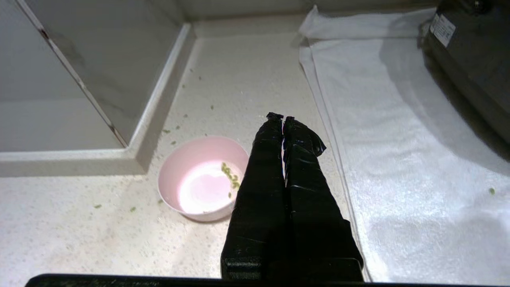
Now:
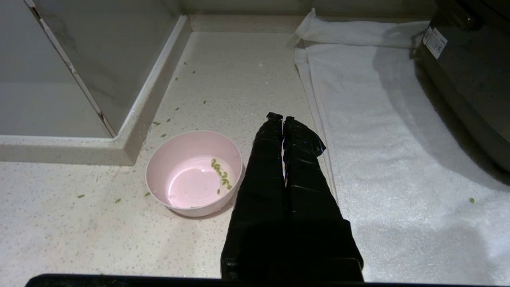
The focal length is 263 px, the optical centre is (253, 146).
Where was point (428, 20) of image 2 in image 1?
[434, 7]
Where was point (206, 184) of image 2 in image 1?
[217, 188]
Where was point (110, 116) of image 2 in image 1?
[120, 127]
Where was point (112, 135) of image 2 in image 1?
[124, 146]
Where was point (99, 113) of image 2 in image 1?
[110, 125]
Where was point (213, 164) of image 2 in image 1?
[223, 168]
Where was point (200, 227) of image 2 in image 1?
[213, 231]
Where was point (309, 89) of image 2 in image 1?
[315, 87]
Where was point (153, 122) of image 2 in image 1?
[163, 130]
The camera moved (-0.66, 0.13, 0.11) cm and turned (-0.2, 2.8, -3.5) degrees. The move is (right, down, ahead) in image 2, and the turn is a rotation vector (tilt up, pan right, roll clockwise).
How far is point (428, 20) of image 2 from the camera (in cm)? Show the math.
In image 1: (434, 7)
Lens distortion: small
With the camera's turn undone = (434, 7) rotated by (0.2, -2.8, 3.5) degrees = (424, 21)
Shift in x = 424 - 428 = -4 px, too small to triangulate
Estimated depth ~ 56.7 cm
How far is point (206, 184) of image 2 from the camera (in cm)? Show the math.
In image 1: (217, 188)
Lens distortion: small
With the camera's turn undone = (217, 188) rotated by (0.2, -2.8, 3.5) degrees = (201, 185)
Shift in x = 201 - 206 = -5 px, too small to triangulate
Estimated depth ~ 35.2 cm
